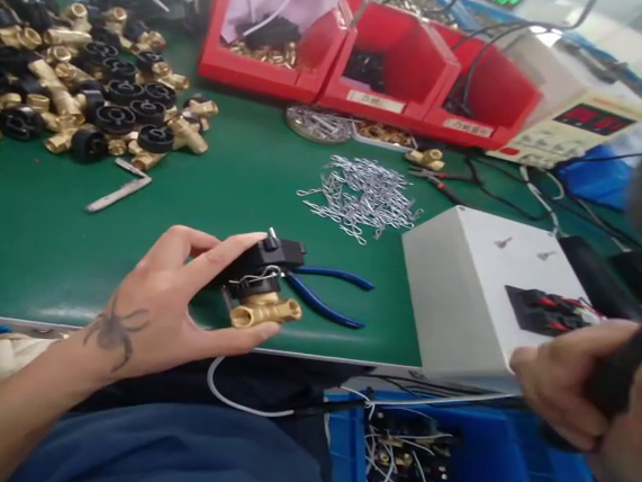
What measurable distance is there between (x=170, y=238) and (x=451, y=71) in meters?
0.511

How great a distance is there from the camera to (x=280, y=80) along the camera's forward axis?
451 mm

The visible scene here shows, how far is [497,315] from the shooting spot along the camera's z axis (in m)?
0.319

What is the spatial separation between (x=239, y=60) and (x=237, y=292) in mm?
388

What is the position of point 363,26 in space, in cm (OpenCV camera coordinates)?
(5.7, -45.2, 61.4)

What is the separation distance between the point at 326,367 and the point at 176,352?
0.233 metres

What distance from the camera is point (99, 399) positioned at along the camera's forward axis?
25.5 cm

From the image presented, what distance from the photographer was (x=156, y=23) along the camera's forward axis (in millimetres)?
479

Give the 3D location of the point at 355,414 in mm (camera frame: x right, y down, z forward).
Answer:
(62, 484, 792)

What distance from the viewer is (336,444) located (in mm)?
802

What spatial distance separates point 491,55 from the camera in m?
0.687

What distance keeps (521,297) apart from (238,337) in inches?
9.43

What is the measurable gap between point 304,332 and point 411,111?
0.435 meters

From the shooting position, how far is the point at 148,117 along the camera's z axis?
1.010 feet

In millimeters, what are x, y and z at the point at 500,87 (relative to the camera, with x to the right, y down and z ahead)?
(256, -312, 653)

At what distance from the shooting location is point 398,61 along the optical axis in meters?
0.609

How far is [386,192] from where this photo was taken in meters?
0.482
